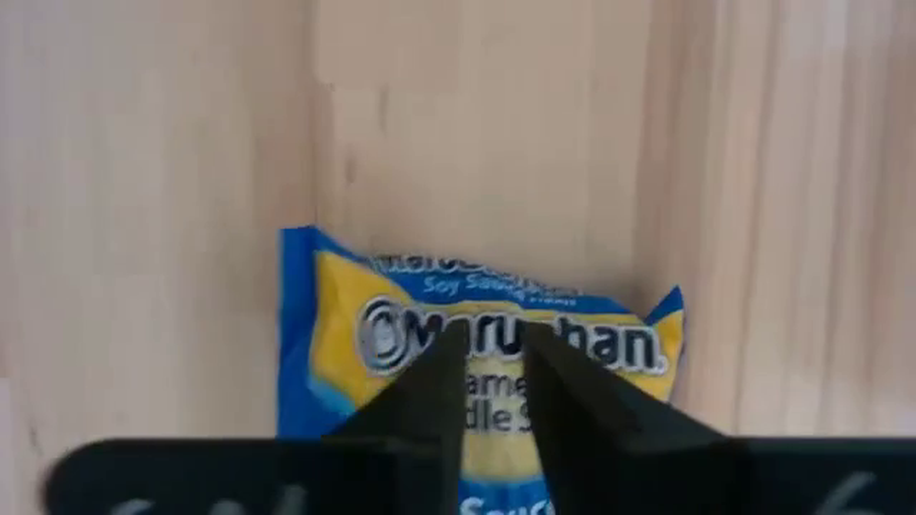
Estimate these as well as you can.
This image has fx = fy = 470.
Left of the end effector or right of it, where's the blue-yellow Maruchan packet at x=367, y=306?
left
